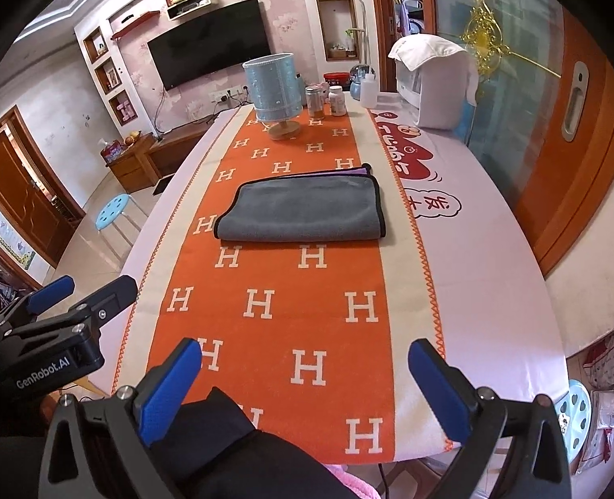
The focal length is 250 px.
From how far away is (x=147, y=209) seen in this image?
75.60 inches

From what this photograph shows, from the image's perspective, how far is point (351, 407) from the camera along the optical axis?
0.247 meters

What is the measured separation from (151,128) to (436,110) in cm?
273.6

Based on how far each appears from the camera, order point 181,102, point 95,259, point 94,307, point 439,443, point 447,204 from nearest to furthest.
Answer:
point 94,307 → point 439,443 → point 447,204 → point 95,259 → point 181,102

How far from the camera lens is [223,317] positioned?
348 millimetres

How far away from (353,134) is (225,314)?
0.571m

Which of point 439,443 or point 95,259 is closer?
point 439,443

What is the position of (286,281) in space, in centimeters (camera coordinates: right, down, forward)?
(-3.2, 4.8, 37.2)

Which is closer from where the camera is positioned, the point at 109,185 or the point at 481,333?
the point at 481,333

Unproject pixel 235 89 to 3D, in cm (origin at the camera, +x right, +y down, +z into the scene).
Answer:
(-67.5, -154.6, 192.7)

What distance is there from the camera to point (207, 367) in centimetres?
30.1

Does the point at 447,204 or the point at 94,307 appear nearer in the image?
the point at 94,307

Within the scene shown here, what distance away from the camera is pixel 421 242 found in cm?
38.0

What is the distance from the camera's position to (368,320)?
12.43 inches

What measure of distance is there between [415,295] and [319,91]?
0.659m

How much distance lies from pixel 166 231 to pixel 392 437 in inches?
22.69

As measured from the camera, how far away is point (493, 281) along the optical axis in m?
0.316

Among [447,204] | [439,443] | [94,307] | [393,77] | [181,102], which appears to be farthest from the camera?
[181,102]

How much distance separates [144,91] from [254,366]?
2.865 meters

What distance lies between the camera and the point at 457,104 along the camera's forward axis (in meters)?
0.529

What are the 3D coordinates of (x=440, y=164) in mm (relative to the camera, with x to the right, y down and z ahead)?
(325, -213, 514)

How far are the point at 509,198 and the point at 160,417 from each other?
732mm

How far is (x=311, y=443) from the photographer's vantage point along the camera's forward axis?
225 mm
